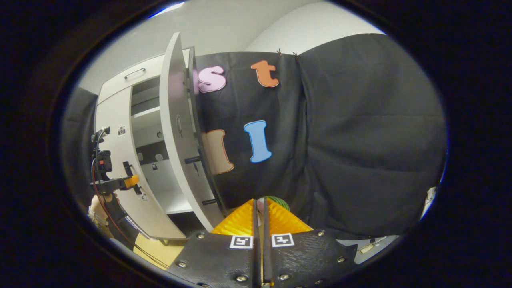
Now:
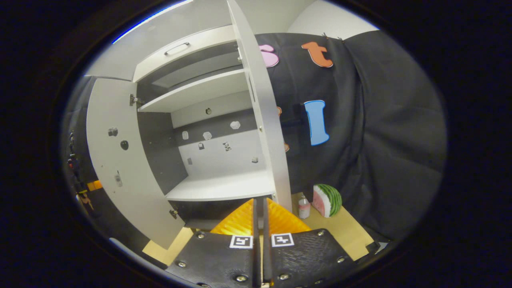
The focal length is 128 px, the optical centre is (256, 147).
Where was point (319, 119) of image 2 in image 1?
[260, 138]
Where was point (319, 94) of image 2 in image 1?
[261, 115]
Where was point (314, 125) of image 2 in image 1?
[256, 144]
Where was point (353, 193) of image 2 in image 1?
[306, 201]
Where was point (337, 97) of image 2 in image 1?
[279, 116]
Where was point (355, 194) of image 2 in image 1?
[309, 201]
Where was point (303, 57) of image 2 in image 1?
[250, 77]
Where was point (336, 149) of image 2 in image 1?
[280, 164]
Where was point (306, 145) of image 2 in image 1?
[249, 163]
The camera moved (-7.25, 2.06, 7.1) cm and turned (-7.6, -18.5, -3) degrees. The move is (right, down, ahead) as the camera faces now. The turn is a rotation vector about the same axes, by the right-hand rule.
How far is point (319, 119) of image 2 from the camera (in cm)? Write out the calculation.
Match in image 1: (260, 138)
Lens distortion: too large to triangulate
Estimated depth: about 60.6 cm
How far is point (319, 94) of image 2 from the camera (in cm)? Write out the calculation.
Match in image 1: (261, 115)
Lens distortion: too large to triangulate
Estimated depth: about 57.1 cm
